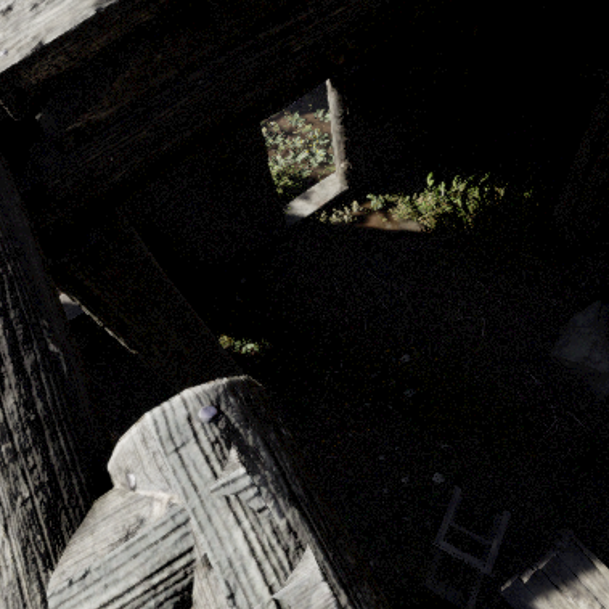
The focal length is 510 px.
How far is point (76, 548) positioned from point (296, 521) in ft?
1.47

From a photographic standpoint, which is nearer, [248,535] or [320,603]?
[320,603]

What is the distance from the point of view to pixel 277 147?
30.1ft

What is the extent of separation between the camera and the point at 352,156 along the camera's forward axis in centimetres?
753

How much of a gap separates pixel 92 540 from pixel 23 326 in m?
0.61

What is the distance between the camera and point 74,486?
1096mm

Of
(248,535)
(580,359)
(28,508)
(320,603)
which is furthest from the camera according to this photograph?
(580,359)

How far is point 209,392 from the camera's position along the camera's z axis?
43.2 inches

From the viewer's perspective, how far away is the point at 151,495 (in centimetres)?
101

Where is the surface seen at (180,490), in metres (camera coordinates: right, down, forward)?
(-0.24, 0.36, 0.98)

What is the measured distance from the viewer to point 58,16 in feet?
5.88

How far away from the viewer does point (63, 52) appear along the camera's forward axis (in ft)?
5.88

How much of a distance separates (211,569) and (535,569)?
5.19 meters

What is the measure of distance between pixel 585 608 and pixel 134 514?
5619 millimetres

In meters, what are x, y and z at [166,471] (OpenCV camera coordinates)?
(-0.28, 0.33, 1.01)

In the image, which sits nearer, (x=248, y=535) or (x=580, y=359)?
(x=248, y=535)

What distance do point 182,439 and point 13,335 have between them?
1.96 ft

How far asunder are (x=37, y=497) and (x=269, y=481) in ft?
1.65

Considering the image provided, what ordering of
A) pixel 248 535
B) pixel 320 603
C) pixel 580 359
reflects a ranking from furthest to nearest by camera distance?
1. pixel 580 359
2. pixel 248 535
3. pixel 320 603

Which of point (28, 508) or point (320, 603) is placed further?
point (28, 508)

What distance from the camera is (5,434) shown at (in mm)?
1109

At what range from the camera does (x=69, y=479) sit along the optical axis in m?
1.10

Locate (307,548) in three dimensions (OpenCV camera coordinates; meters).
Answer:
(0.00, 0.44, 0.93)
